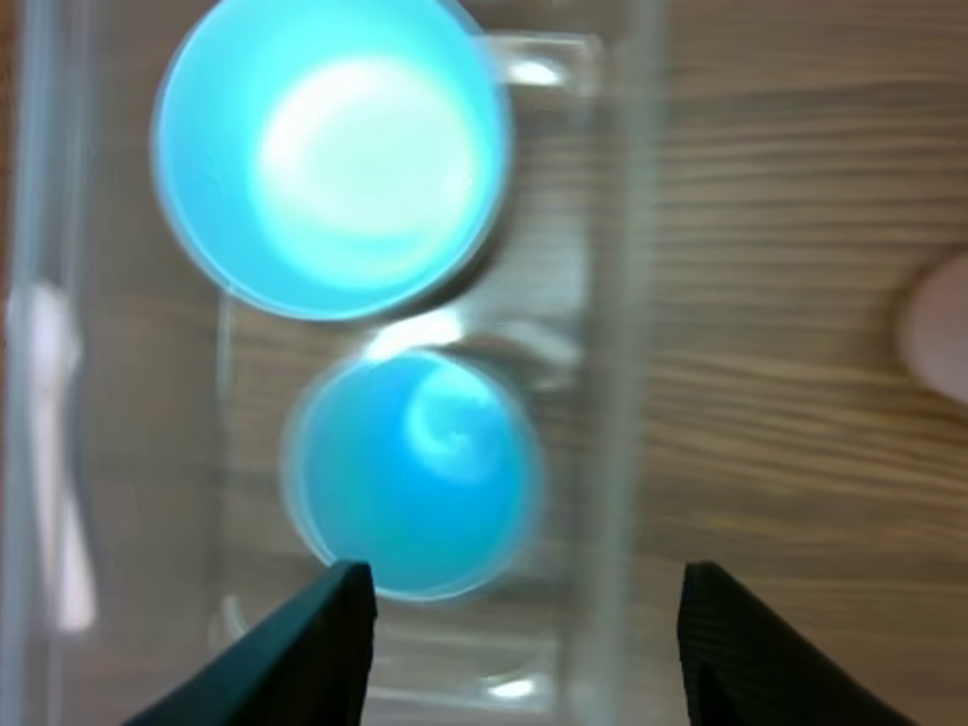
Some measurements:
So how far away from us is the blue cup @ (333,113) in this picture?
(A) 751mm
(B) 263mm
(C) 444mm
B
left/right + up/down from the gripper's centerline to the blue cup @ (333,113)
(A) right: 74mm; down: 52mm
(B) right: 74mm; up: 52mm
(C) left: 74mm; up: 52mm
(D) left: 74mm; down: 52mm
C
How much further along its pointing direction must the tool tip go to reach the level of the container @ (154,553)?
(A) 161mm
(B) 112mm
A
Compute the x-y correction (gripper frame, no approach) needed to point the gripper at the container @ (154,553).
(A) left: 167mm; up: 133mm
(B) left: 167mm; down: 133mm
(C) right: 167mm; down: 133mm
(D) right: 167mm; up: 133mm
B
